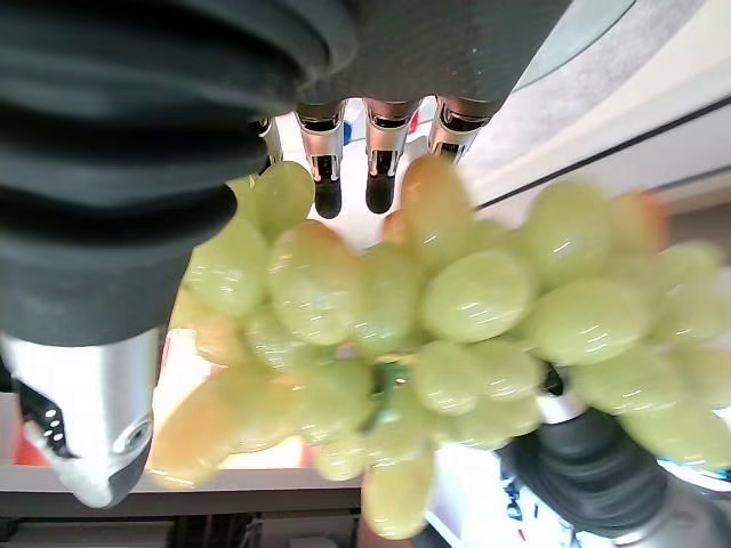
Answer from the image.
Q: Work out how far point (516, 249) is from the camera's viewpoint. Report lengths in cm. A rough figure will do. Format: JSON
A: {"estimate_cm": 10}
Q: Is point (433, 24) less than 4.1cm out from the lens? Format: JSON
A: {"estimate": false}
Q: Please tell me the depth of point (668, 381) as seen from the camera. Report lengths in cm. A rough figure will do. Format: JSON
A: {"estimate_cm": 11}
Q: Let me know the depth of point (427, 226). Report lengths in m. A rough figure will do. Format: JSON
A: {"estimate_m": 0.09}
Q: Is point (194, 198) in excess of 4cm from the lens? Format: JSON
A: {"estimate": true}
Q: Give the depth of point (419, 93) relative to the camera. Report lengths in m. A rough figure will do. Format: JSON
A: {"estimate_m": 0.09}
